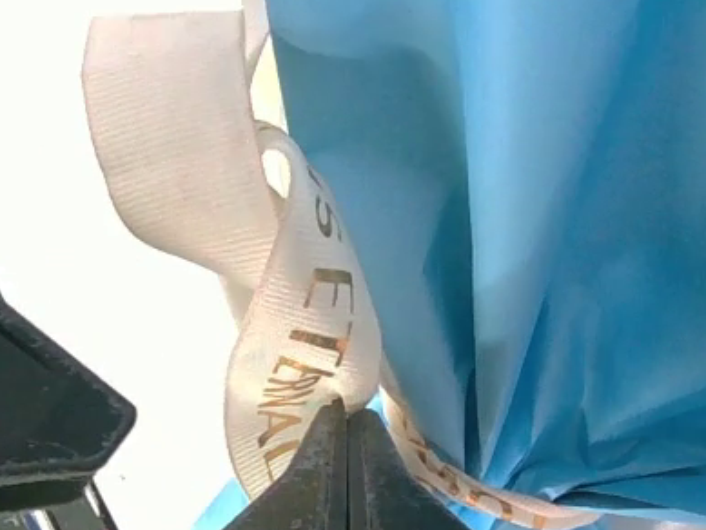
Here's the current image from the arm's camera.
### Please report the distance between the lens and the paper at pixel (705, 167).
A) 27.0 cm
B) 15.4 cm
B)

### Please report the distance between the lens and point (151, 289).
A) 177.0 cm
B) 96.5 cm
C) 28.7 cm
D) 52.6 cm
C)

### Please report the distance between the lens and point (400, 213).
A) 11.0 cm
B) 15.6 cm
B)

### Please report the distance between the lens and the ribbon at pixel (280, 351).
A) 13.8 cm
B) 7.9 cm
A)

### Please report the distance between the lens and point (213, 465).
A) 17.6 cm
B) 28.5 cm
B)

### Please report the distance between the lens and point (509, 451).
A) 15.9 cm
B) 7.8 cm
A)

